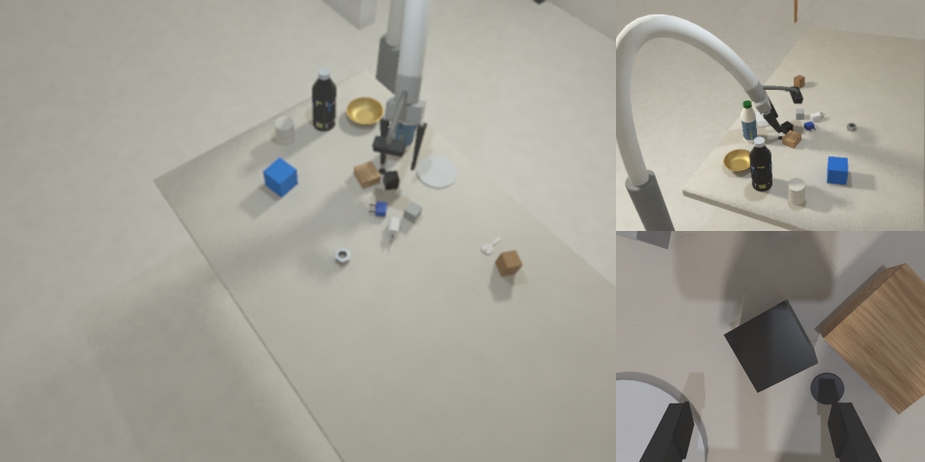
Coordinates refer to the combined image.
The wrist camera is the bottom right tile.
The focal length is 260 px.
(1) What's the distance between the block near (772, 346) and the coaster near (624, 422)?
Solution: 12.4 cm.
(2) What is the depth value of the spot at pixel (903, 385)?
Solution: 12.7 cm.
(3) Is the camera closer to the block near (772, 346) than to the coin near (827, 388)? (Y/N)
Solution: Y.
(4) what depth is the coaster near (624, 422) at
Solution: 17.5 cm.
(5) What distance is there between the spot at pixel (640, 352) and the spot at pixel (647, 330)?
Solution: 1.5 cm.
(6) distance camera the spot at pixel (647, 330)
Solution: 16.4 cm.
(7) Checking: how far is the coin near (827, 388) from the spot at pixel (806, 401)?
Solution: 1.6 cm.
